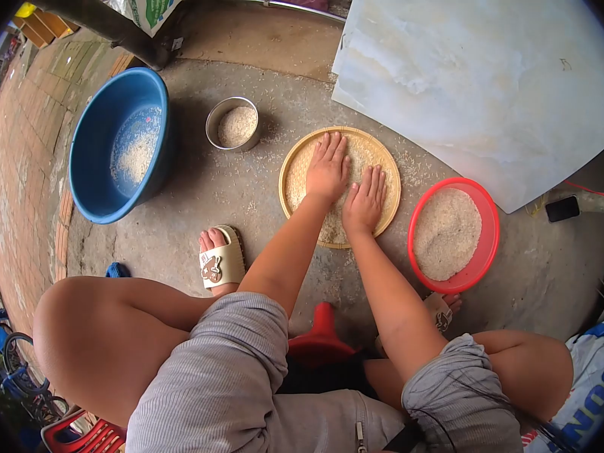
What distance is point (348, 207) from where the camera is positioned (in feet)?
1.570

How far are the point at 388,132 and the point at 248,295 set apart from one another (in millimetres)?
468

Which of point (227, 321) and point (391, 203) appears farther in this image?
point (391, 203)

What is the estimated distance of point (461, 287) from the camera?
0.426 m

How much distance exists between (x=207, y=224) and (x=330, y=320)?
0.376 m

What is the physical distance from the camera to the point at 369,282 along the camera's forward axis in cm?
36.8

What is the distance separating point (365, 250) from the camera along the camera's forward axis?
41.4cm

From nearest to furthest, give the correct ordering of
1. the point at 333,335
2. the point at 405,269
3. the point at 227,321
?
the point at 227,321, the point at 333,335, the point at 405,269

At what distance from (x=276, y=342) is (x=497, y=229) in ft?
1.797

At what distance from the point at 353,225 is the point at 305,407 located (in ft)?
1.158

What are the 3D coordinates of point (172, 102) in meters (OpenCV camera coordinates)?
(-0.367, -0.349, 0.516)

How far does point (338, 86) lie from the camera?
45.1 cm

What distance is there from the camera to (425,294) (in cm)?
52.1

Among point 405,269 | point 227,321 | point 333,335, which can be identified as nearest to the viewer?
point 227,321

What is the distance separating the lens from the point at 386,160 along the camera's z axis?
49.3 centimetres

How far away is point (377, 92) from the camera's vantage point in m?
0.419

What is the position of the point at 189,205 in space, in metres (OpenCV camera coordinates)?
(-0.289, -0.053, 0.548)

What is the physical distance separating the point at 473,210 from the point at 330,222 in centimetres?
36.6

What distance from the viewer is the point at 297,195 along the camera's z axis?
20.42 inches

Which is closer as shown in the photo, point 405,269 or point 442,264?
point 442,264

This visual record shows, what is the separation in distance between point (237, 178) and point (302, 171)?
155mm

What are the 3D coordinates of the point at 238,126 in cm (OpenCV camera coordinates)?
(-15.0, -23.6, 49.9)
